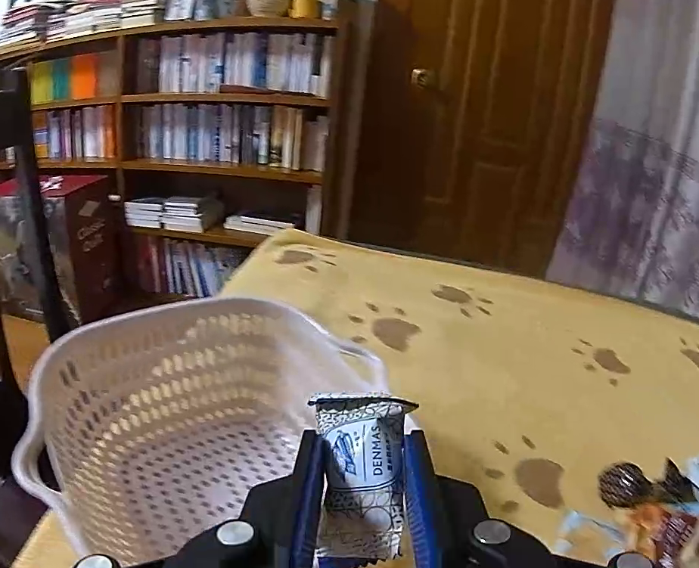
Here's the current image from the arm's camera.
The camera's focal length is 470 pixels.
Q: Less than 400 millimetres from the camera: is that where point x=3, y=356 is? Write 1 for yes and 0 for no.
A: 0
Q: From this vantage point, how far off is point x=598, y=217?
A: ~1291 millimetres
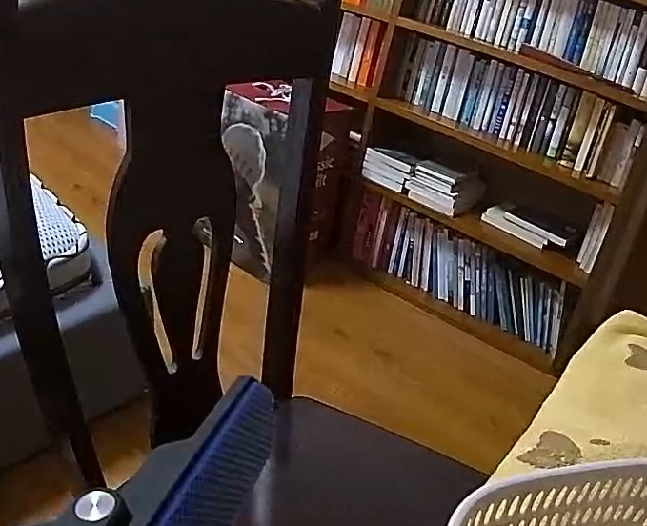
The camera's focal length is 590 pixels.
Q: Less than 430 millimetres from the camera: is that where point x=604, y=475 is? Write 1 for yes and 0 for no.
A: 1
Q: From this vantage point, how far off is point x=254, y=65?
A: ~559 millimetres
